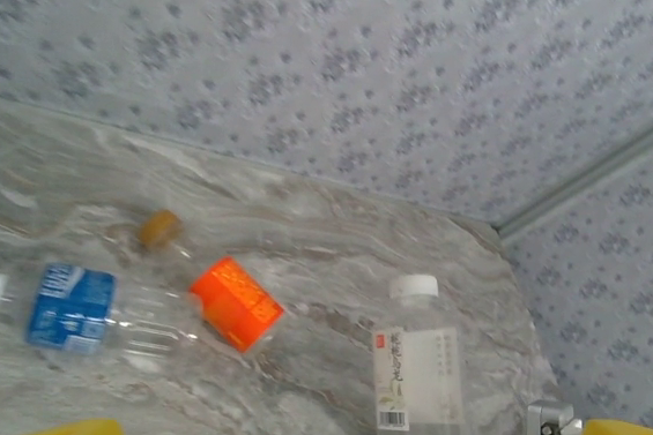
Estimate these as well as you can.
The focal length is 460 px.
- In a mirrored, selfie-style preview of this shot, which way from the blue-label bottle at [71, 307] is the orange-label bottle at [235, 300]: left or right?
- Left
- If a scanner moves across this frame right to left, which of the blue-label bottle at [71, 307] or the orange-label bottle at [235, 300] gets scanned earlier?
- The orange-label bottle
